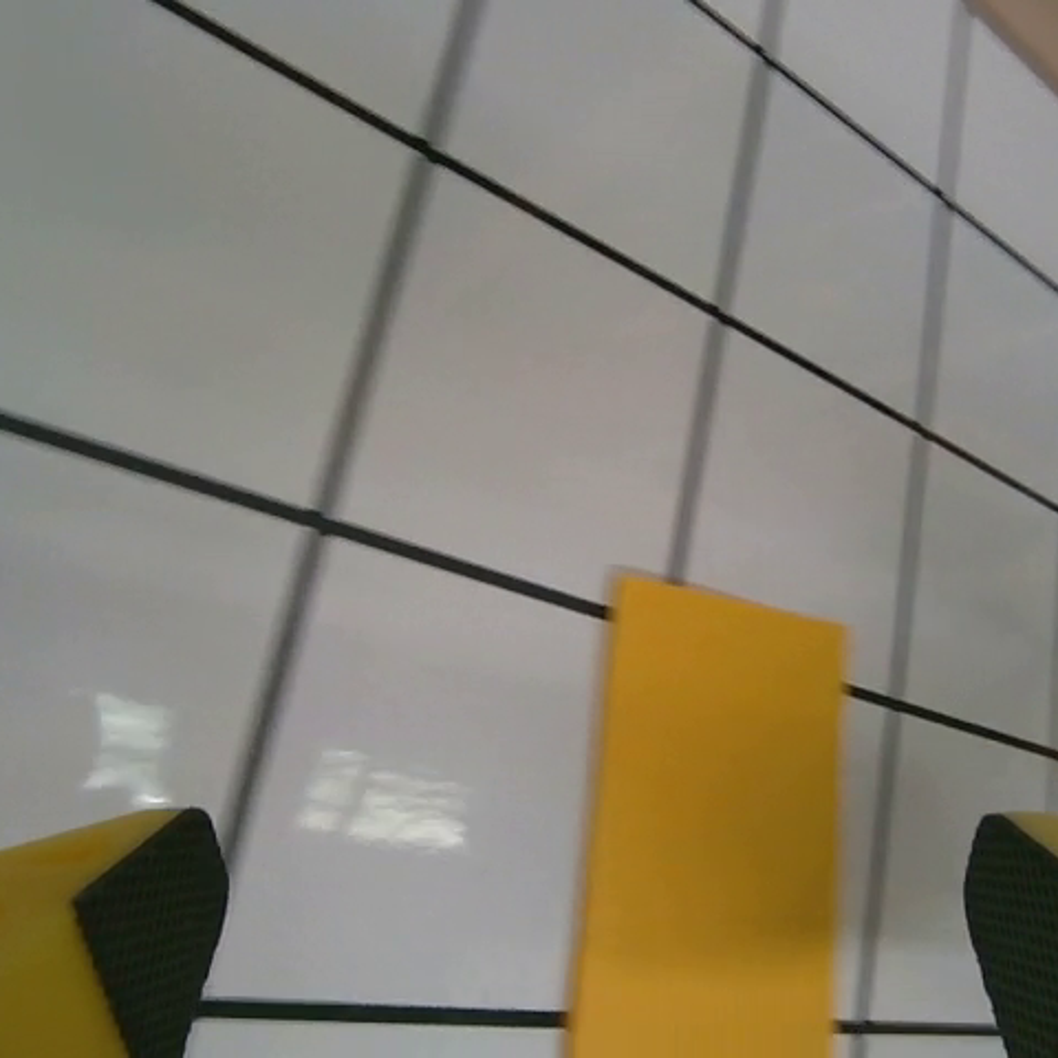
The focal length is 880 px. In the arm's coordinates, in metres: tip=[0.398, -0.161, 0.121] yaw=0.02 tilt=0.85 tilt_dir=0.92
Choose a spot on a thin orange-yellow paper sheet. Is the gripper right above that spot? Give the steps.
Thin orange-yellow paper sheet: pixel (706, 942)
Where the gripper would land: (289, 767)
Offset right in the image: about 0.115 m
Offset up in the image: about -0.052 m
Image right, in the arm's axes = (cos(yaw), sin(yaw)) = (cos(0.02), sin(0.02)) = (1.000, 0.020)
Image up, in the arm's axes = (-sin(yaw), cos(yaw)) = (-0.020, 1.000)
Move = offset right * image right + offset up * image up = 0.115 * (1.000, 0.020) + (-0.052) * (-0.020, 1.000) = (0.116, -0.050) m
New position = tip + move = (0.398, -0.161) + (0.116, -0.050) = (0.514, -0.211) m
Length of the move = sqrt(0.116^2 + (-0.050)^2) = 0.126 m
Lined up (within 0.02 m)? 0.126 >= 0.02, so no
